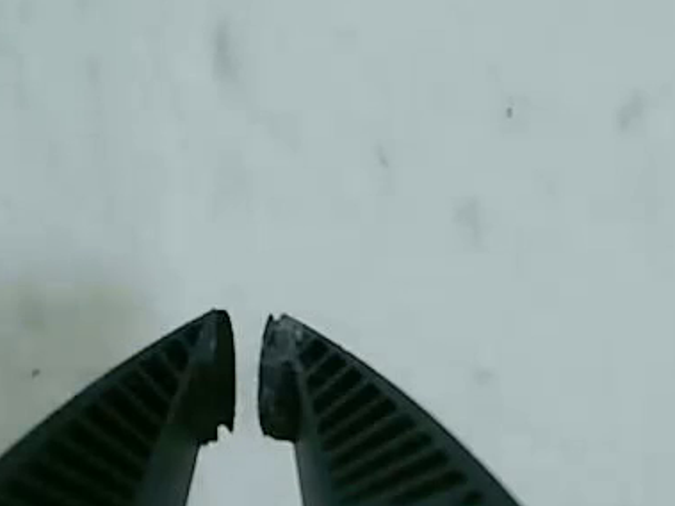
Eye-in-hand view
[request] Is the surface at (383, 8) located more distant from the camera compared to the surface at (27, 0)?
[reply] Yes
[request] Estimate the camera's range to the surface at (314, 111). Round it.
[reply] 17 cm
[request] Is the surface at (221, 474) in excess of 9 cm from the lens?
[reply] Yes
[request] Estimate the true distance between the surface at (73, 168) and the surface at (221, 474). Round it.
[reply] 6 cm
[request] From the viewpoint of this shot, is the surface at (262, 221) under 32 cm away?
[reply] Yes
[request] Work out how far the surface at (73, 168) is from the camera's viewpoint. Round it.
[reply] 14 cm
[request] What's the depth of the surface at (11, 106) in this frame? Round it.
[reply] 14 cm
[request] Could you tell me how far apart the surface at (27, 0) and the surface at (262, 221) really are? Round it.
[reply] 6 cm
